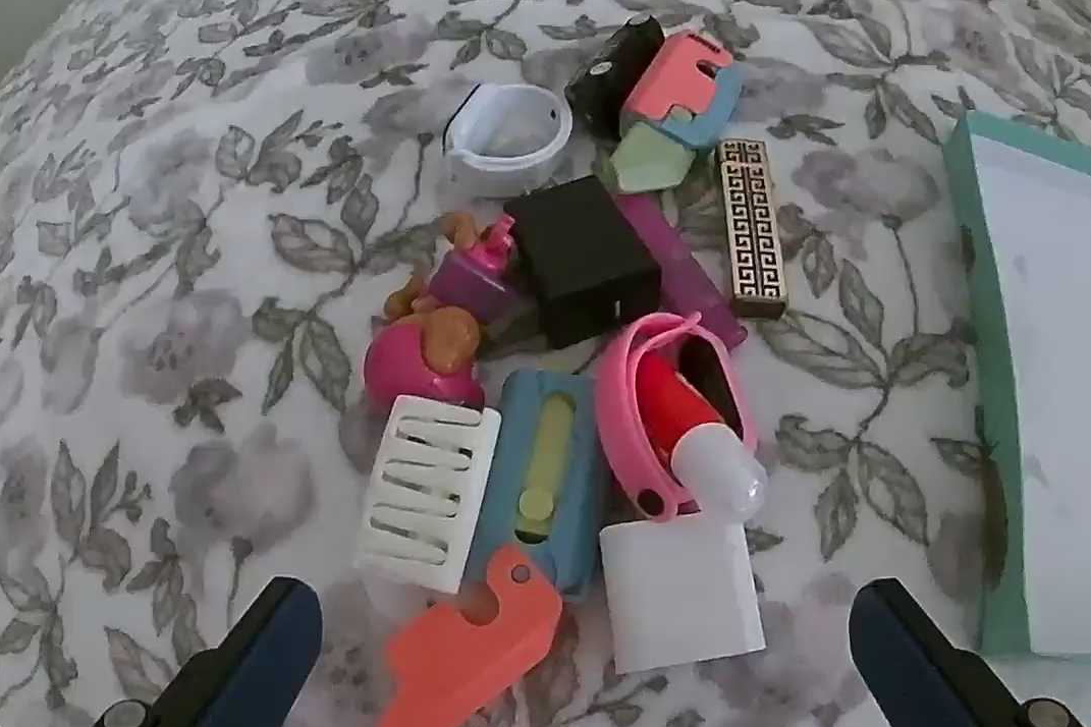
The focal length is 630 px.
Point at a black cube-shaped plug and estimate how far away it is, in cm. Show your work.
Pixel: (593, 276)
Opposite edges: (526, 276), (639, 239)
Apparent span = √((639 − 526)² + (276 − 239)²) = 119 px
Actual span ≈ 4.0 cm
Depth = focal length × actual span ÷ apparent span = 630 × 4.0 ÷ 119 = 21.2 cm
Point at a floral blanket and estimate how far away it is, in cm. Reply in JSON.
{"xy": [101, 418], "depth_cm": 22.7}
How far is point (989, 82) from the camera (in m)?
0.28
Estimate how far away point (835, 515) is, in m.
0.20
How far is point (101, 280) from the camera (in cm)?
25.9
